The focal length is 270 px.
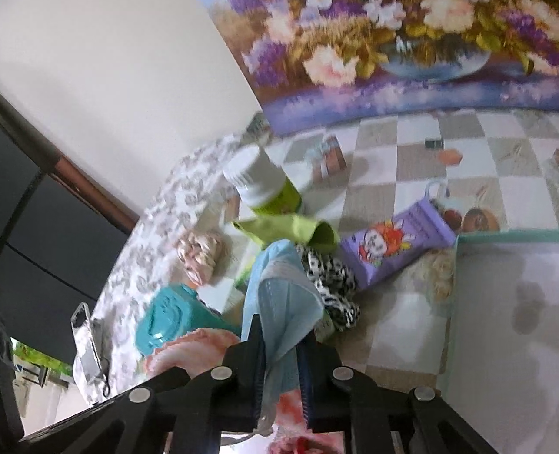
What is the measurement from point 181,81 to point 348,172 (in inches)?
18.96

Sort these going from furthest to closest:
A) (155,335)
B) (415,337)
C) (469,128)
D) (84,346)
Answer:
(84,346) > (469,128) > (155,335) > (415,337)

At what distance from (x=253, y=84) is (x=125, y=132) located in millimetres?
612

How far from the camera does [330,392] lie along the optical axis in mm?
68

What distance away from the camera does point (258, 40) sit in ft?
1.178

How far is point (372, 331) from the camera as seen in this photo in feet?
0.672

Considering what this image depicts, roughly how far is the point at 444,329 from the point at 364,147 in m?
0.259

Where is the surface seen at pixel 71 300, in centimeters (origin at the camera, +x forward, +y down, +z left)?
(104.5, 35.6, 109.0)

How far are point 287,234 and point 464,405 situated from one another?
0.222 m

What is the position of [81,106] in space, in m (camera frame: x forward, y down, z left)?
(0.711, -0.466, 0.721)

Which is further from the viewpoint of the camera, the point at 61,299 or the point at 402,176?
the point at 61,299

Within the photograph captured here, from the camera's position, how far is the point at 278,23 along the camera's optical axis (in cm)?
32.6

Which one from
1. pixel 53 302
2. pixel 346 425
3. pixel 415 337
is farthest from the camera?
pixel 53 302

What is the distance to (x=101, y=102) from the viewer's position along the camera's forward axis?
2.211ft

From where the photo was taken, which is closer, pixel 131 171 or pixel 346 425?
pixel 346 425

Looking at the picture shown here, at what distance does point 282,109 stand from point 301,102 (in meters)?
0.040

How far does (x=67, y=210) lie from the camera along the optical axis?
3.529 ft

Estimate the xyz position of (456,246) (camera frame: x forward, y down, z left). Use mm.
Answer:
(175, 12, -137)

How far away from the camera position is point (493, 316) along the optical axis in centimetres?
15.0

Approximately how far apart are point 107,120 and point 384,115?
2.895ft

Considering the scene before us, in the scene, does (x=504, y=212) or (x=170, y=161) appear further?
(x=170, y=161)

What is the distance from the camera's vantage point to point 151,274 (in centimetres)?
44.7

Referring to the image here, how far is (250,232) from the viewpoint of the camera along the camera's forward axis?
0.856 feet
